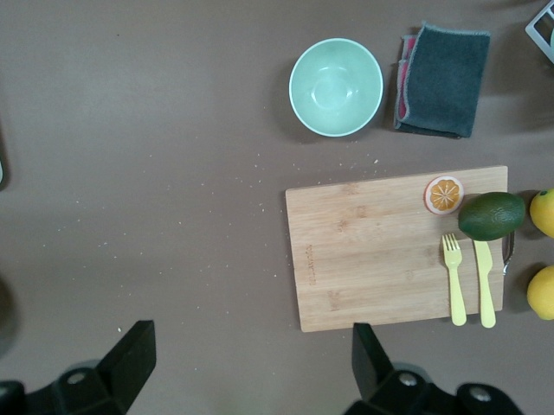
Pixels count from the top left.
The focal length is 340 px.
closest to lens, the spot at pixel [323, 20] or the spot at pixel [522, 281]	the spot at pixel [323, 20]
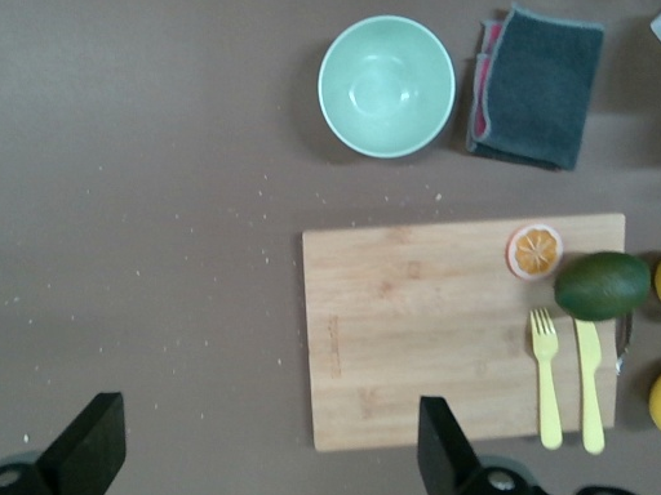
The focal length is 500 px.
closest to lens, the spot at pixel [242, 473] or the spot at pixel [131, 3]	the spot at pixel [131, 3]
